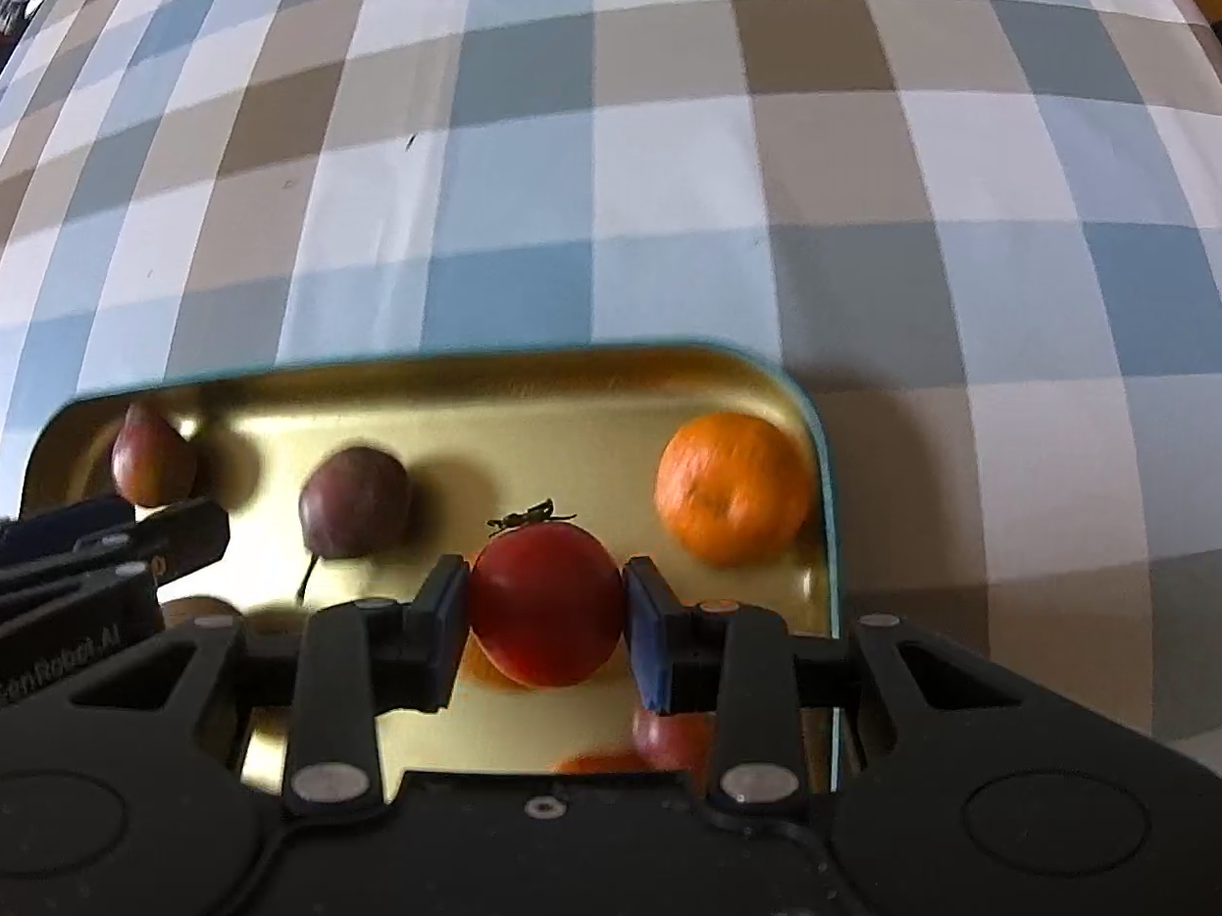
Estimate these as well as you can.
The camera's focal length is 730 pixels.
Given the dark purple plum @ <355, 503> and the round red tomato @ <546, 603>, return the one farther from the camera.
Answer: The dark purple plum.
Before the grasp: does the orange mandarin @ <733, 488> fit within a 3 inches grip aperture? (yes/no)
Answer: Yes.
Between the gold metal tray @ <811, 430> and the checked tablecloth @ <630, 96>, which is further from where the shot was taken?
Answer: The checked tablecloth.
